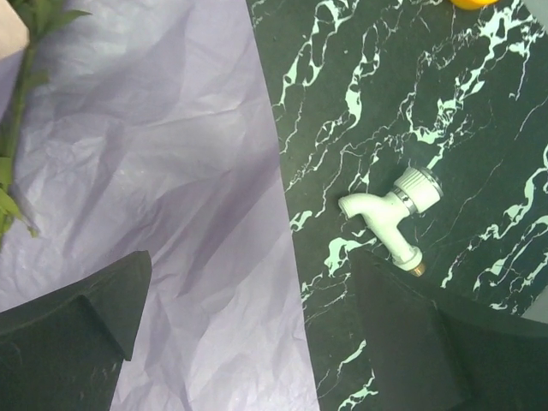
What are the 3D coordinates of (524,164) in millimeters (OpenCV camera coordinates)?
(259, -42, 395)

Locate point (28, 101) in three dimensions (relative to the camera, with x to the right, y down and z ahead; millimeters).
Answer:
(-187, -79, 272)

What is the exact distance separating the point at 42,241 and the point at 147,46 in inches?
7.05

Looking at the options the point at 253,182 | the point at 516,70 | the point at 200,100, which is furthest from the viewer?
the point at 516,70

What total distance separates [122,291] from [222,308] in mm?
147

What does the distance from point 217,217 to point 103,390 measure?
0.179 m

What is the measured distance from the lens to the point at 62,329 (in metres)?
0.078

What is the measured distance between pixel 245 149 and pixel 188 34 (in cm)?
10.1

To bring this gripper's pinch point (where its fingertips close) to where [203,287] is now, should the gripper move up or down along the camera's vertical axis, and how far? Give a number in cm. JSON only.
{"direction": "down", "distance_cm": 3.7}

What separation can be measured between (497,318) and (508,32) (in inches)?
15.01

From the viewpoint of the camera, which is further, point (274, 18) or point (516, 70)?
point (516, 70)

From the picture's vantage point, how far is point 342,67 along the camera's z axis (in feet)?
1.076

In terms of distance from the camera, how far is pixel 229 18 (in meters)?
0.294

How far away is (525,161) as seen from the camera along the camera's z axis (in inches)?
15.52

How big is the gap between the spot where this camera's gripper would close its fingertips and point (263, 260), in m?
0.110

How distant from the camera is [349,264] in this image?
368 millimetres

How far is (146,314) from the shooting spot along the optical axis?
0.264 meters

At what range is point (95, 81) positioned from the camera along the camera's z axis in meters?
0.280

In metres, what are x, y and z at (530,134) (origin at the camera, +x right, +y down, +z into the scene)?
(0.261, -0.072, 0.389)

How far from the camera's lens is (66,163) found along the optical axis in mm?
287

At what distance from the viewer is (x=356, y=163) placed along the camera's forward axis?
1.144 ft

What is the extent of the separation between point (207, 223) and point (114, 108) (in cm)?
11.9

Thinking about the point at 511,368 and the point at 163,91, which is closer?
the point at 511,368

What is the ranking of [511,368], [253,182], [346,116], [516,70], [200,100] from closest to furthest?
[511,368]
[253,182]
[200,100]
[346,116]
[516,70]

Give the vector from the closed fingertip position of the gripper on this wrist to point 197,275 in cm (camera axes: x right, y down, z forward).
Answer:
(-4.5, 2.9, 11.4)

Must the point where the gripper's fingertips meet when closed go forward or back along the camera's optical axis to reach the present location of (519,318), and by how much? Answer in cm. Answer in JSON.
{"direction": "back", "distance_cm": 6.8}

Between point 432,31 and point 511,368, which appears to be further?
point 432,31
